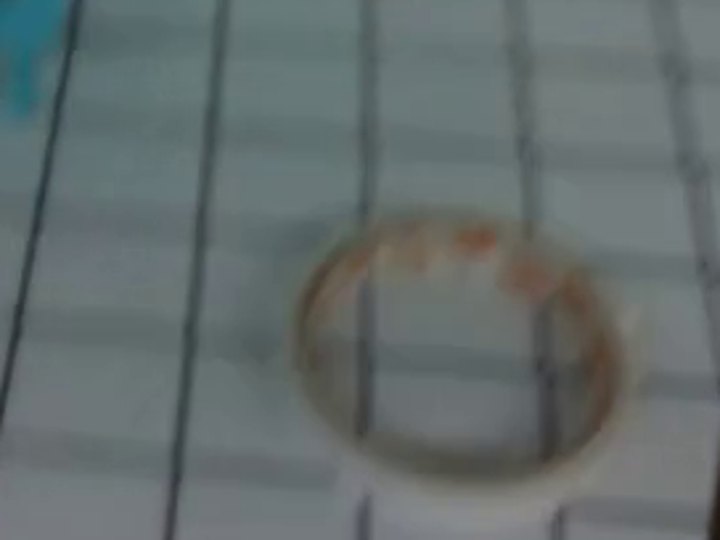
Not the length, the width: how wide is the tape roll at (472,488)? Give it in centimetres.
8.6 cm
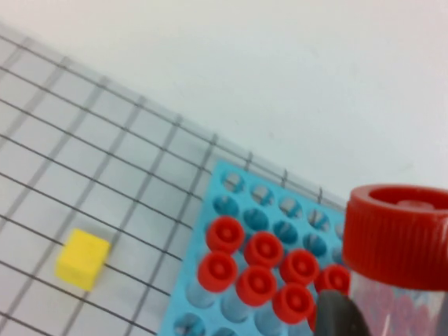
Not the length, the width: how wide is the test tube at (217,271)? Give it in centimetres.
2.5 cm
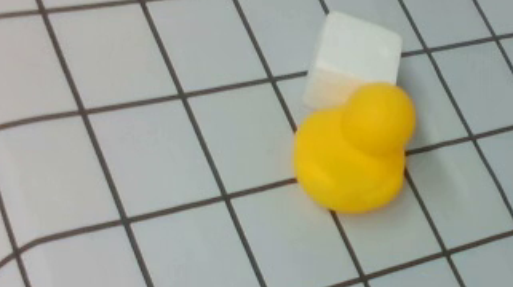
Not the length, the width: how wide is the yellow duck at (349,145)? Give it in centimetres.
4.4 cm
